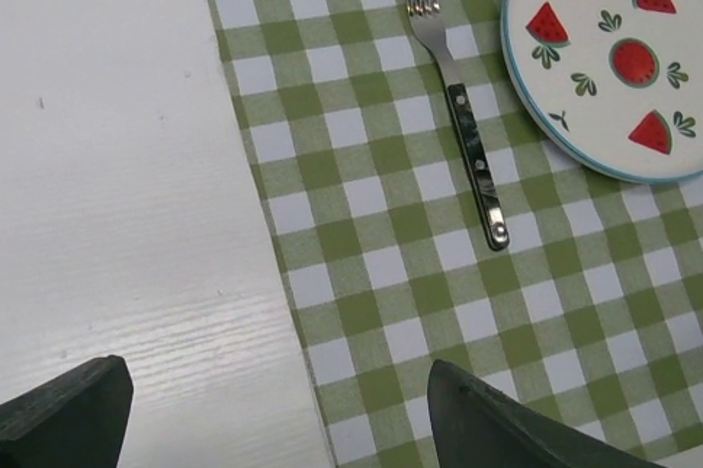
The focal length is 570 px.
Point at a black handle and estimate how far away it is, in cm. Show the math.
Location: (466, 128)
Edge pixels: (454, 84), (501, 249)
Size in the image = √((501 − 454)² + (249 − 84)²) = 172 px
Actual size ≈ 11.6 cm
Depth = focal length × actual size / size in the image = 570 × 11.6 / 172 = 38.4 cm
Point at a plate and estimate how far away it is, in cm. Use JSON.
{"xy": [628, 44], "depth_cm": 41.5}
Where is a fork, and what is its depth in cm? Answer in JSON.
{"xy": [427, 23], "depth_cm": 39.6}
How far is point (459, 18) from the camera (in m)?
0.403
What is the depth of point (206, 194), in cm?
35.2
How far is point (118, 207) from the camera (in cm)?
34.2
